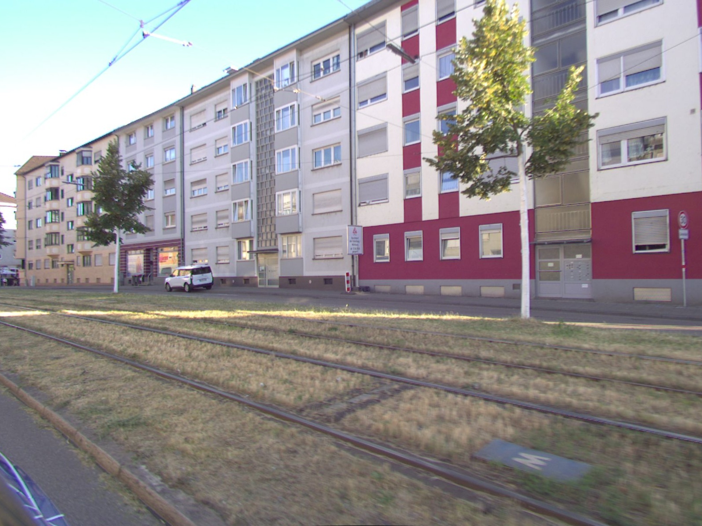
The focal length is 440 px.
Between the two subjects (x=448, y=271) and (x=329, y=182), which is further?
(x=329, y=182)

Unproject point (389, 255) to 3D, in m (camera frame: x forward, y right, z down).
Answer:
(23.63, 2.12, -0.41)

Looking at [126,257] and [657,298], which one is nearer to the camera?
[657,298]

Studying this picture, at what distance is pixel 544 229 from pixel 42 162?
74.8 m

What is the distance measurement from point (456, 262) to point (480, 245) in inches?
58.0

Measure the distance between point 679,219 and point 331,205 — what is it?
57.3 feet

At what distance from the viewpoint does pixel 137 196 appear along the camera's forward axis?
24720 mm

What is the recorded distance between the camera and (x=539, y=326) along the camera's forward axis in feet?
28.9

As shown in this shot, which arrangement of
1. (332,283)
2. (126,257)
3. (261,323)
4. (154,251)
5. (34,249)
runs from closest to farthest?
(261,323) < (332,283) < (154,251) < (126,257) < (34,249)

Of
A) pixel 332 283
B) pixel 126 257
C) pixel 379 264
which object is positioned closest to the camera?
pixel 379 264

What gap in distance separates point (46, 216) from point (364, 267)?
53780 millimetres

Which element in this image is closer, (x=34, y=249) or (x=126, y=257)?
(x=126, y=257)

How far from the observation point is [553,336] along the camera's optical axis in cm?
745

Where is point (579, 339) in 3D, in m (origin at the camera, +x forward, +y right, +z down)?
(7.17, 3.81, 1.24)

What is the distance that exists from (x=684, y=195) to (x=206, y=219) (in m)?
31.3

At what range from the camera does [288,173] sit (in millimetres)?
28652

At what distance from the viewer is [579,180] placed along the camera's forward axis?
2287 cm

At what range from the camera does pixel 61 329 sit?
30.3 feet

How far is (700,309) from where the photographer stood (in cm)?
1327

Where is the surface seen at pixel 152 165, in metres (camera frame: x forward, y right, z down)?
(41.40, -18.41, -8.86)

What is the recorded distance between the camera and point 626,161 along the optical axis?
1602 centimetres

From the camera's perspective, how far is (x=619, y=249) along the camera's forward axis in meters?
16.2

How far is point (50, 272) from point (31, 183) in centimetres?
1427
